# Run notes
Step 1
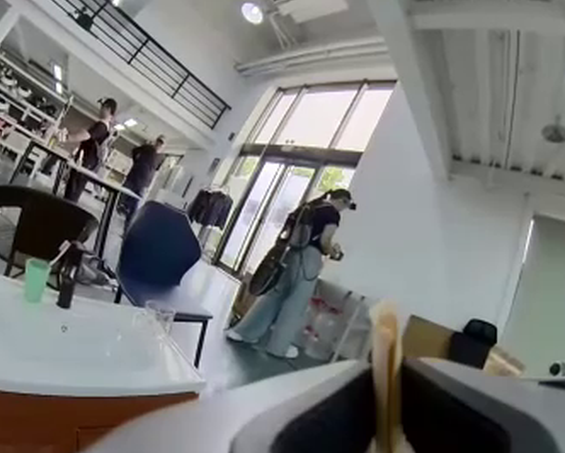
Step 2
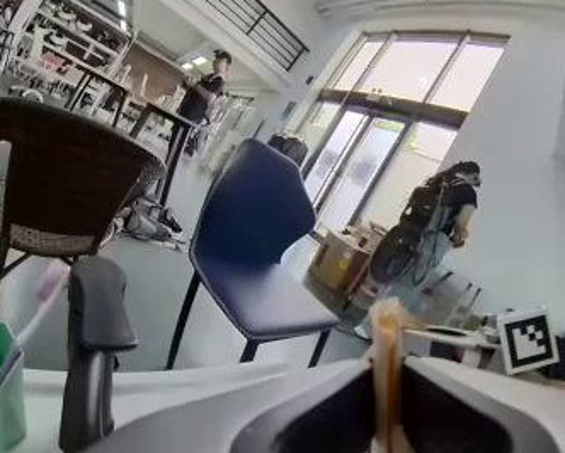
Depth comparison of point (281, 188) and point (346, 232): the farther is point (346, 232).
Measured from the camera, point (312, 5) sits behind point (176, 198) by 7 feet.
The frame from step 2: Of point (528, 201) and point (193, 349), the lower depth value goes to point (193, 349).
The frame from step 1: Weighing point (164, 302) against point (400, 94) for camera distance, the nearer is point (164, 302).
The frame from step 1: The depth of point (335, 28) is 16 feet.
